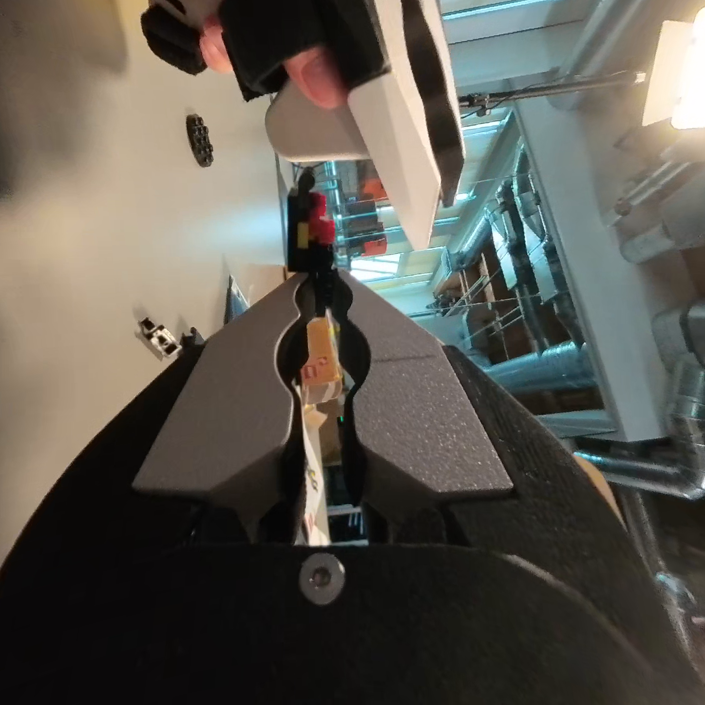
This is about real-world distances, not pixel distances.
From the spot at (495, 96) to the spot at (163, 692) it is 3.2 ft.
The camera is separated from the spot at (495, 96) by 2.5 ft.
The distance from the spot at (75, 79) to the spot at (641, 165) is 12.7 ft.
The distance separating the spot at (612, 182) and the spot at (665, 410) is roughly 5.5 ft.
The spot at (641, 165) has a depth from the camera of 9.7 ft.
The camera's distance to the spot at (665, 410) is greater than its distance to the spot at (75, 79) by 8.7 ft.
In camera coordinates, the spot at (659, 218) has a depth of 9.0 ft.
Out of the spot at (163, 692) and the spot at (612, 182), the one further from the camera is the spot at (612, 182).
